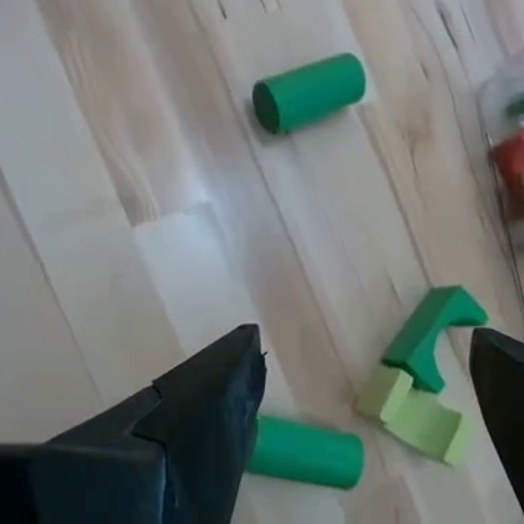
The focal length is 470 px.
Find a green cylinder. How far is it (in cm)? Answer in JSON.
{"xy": [300, 95], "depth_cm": 25.6}
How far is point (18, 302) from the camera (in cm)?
21.5
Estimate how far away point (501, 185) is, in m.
0.342
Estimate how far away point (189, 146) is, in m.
0.256
